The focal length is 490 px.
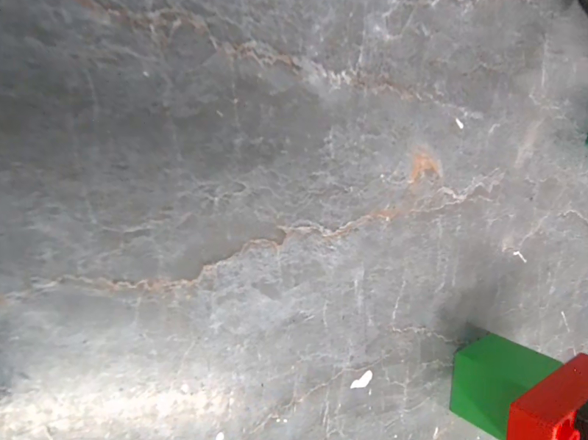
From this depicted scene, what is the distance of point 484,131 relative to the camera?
0.211m

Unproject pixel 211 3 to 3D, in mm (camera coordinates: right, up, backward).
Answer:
(-21, 51, -129)

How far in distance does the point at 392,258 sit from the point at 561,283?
0.524 feet

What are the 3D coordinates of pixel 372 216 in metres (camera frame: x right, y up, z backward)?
(0.028, 0.001, -0.179)

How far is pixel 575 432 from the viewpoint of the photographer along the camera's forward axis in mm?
185

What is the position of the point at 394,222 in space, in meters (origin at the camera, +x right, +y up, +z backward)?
(0.039, -0.002, -0.188)

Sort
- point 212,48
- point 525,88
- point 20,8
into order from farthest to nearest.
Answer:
point 525,88, point 212,48, point 20,8

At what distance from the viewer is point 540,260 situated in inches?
10.52

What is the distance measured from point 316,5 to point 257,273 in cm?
7.6

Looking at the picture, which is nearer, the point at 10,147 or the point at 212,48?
the point at 10,147

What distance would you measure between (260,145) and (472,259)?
0.418 ft

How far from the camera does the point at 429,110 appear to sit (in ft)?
0.613

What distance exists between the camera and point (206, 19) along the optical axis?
12.9 cm

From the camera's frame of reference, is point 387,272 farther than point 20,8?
Yes

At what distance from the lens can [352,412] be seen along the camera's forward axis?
0.193m

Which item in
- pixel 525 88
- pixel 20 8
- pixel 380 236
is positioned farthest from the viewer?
pixel 525 88

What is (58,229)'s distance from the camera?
11.6cm

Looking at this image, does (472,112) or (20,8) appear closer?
(20,8)

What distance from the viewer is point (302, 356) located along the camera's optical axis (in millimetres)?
171

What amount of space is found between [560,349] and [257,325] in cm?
24.7

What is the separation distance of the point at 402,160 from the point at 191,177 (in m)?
0.084

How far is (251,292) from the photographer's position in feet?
0.500

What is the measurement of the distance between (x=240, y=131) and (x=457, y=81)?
3.90 inches
